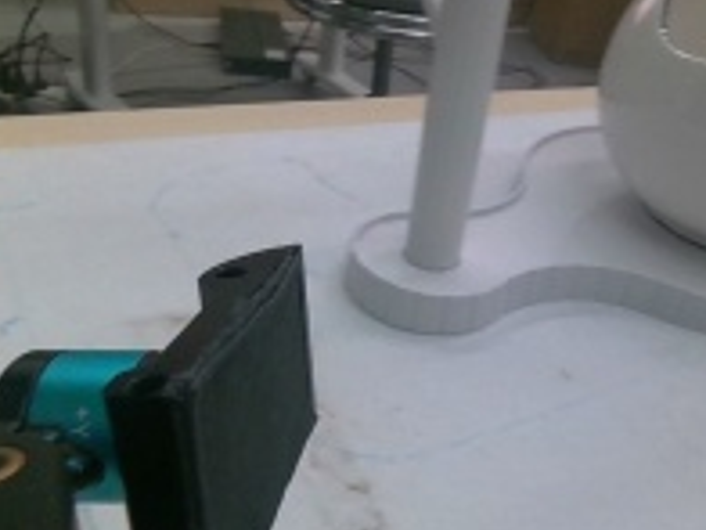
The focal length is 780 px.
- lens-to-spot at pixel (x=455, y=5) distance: 23 cm
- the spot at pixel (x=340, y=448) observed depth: 22 cm
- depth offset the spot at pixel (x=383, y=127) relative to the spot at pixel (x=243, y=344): 32 cm
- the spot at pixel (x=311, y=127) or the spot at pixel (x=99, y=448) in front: the spot at pixel (x=99, y=448)
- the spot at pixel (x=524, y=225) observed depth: 31 cm
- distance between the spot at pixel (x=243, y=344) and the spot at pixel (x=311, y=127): 32 cm
